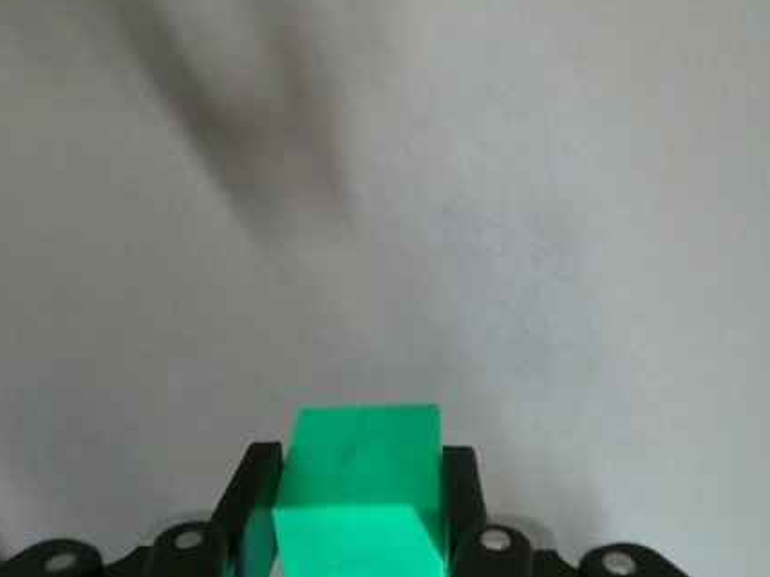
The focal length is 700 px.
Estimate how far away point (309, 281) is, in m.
0.262
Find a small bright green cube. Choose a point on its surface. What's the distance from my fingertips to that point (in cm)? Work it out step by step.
Where the fingertips would meet: pixel (360, 515), depth ≈ 16.4 cm
Small bright green cube: pixel (356, 503), depth ≈ 13.0 cm
Ahead = object depth - fingertip depth = 13.0 - 16.4 = -3.4 cm
Right of the fingertips ≈ 0.1 cm
Down from the fingertips ≈ -1.5 cm
Straight-line distance = sqrt(ahead^2 + right^2 + down^2) = sqrt((-3.4)^2 + 0.1^2 + (-1.5)^2) = 3.7 cm
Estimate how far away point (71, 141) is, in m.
0.227
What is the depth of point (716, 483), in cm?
33.0
